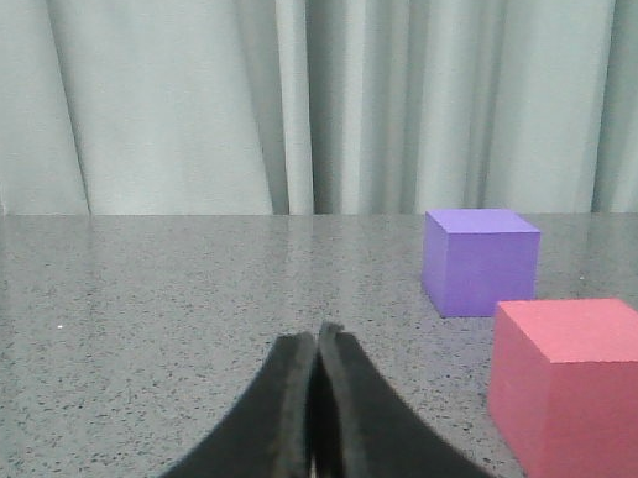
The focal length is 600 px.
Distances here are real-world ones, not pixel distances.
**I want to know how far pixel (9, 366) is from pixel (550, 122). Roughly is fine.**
about 556 mm

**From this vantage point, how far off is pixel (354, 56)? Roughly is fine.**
about 629 mm

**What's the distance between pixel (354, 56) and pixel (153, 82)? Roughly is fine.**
about 208 mm

